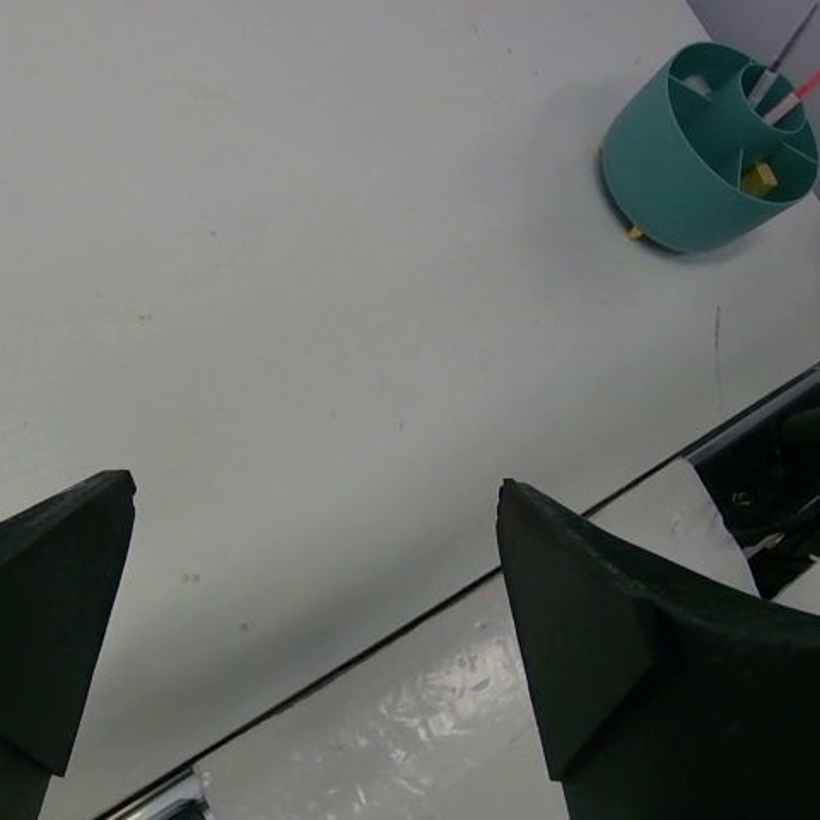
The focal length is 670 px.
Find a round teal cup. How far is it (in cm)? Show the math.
Position in the image: (682, 146)
Opposite edges: (641, 89), (771, 218)
Span in pixels = sqrt((771 - 641)^2 + (218 - 89)^2) = 183 px
Physical span: about 13.9 cm
Depth = focal length * physical span / span in pixels = 670 * 13.9 / 183 = 50.9 cm
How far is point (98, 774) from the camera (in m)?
0.33
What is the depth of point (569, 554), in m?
0.10
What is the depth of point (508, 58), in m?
0.59
